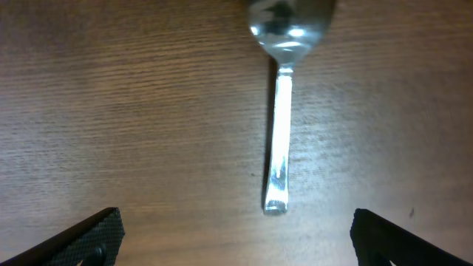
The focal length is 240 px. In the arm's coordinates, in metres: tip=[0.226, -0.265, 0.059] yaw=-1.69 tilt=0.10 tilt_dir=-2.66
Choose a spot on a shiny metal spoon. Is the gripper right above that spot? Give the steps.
Shiny metal spoon: at (290, 22)
Spot straight below the gripper: (228, 134)
Error right in the picture ≈ 0.027 m
Error up in the picture ≈ 0.067 m
Picture right, in the arm's axes = (cos(yaw), sin(yaw)) = (cos(-1.69), sin(-1.69)) = (-0.119, -0.993)
Picture up, in the arm's axes = (-sin(yaw), cos(yaw)) = (0.993, -0.119)
Move = error right * picture right + error up * picture up = 0.027 * (-0.119, -0.993) + 0.067 * (0.993, -0.119) = (0.063, -0.035) m
Target = tip + move = (0.226, -0.265) + (0.063, -0.035) = (0.289, -0.300) m
Distance to move = sqrt(0.063^2 + (-0.035)^2) = 0.072 m
Lined up (within 0.02 m)? 0.072 >= 0.02, so no
